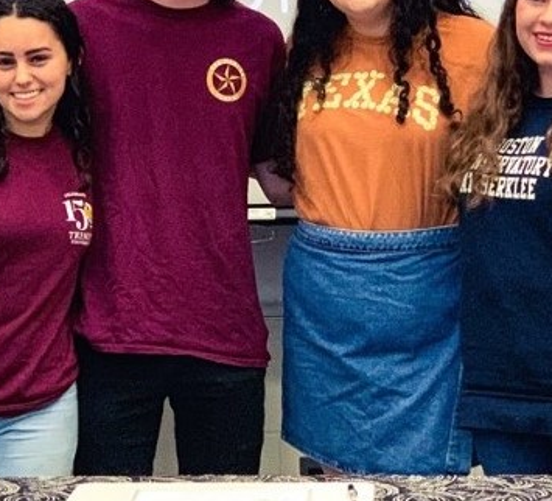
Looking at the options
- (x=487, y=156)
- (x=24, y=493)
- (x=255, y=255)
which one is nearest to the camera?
(x=24, y=493)

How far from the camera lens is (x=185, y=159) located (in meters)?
2.35

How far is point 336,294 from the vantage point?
2.31 metres

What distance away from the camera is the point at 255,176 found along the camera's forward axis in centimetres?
256

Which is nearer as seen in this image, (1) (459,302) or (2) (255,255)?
(1) (459,302)

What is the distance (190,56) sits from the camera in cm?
238

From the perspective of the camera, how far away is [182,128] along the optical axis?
2355 mm

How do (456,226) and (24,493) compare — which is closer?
(24,493)

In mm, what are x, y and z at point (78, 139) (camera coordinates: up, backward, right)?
(188, -2308, -334)

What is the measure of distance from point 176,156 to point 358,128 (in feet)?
1.05

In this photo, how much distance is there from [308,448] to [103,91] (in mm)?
720

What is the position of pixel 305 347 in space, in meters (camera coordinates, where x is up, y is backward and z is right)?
(-0.17, -2.38, 0.05)

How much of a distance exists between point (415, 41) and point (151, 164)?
0.51m

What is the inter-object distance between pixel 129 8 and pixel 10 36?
0.27 m

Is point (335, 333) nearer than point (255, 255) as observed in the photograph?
Yes

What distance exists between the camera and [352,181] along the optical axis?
90.5 inches

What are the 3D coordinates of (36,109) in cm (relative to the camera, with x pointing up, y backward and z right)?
(23, -220, -39)

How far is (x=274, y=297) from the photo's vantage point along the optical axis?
3.39m

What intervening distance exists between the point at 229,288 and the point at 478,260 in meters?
0.46

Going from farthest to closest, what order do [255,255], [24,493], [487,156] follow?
[255,255]
[487,156]
[24,493]

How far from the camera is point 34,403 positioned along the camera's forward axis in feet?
7.25

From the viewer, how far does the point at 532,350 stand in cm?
211

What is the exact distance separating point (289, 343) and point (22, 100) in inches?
25.0
